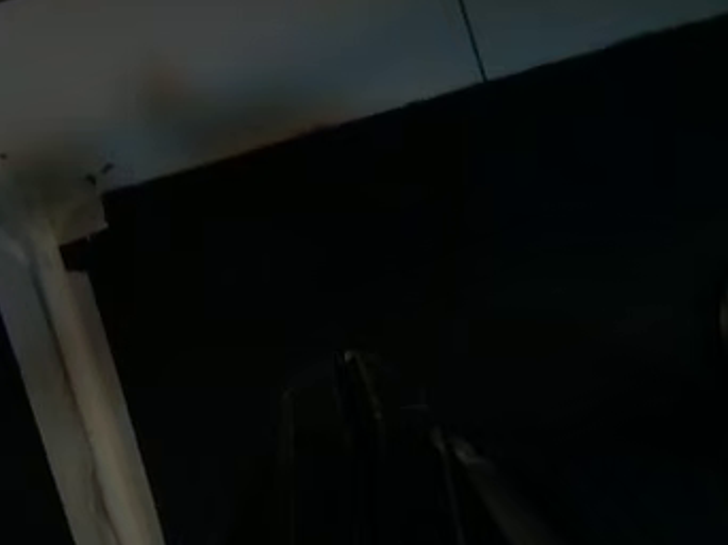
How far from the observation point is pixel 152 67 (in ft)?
2.042

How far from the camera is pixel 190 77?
62.3 centimetres

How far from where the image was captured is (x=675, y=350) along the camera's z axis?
0.627 m

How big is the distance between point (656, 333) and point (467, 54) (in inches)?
9.45

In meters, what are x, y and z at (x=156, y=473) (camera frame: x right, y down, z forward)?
(-0.149, 0.144, 0.606)

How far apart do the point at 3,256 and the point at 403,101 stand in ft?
1.024

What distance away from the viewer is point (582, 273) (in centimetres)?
63.0

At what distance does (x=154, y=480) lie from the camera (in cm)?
60.5

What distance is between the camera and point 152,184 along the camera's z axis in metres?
0.613

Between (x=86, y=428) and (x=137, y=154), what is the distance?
7.97 inches

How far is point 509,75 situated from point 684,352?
0.232m

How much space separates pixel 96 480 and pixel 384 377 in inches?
22.34

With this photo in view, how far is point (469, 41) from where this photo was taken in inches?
25.37

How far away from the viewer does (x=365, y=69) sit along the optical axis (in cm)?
63.6

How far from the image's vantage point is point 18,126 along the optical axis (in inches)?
24.07

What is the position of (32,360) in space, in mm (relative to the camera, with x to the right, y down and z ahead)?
(-241, 64, 605)

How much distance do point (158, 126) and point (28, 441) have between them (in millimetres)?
249

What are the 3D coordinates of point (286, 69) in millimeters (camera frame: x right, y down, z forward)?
(-58, -149, 631)
